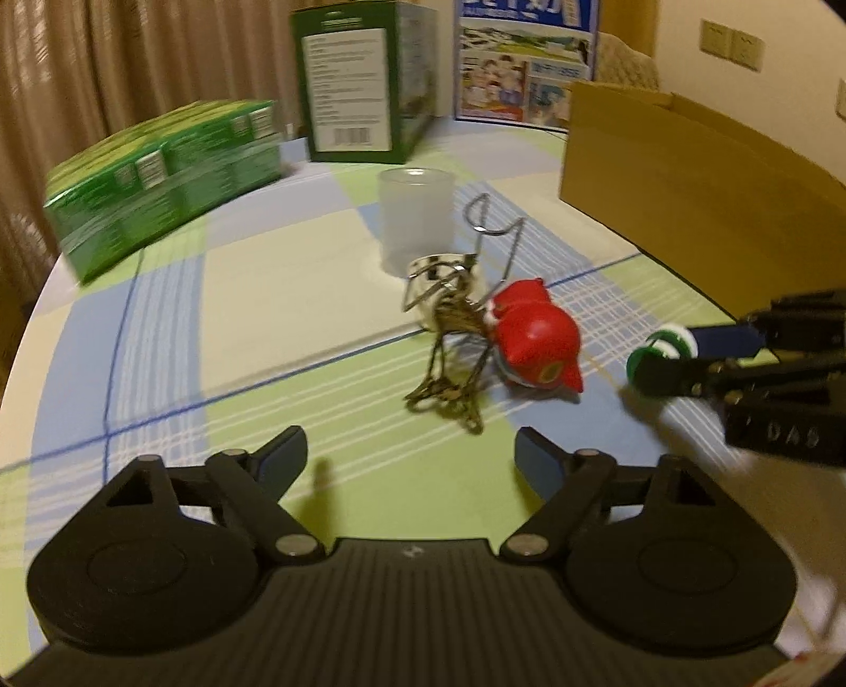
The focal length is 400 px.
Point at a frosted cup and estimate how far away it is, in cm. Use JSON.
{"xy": [415, 196], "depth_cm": 23.8}
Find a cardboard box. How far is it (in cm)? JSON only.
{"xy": [735, 182], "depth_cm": 19.7}
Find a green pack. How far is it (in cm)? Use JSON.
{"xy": [168, 168], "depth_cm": 30.5}
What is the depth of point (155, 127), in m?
0.349
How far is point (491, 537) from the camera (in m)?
0.150
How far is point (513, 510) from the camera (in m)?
0.158
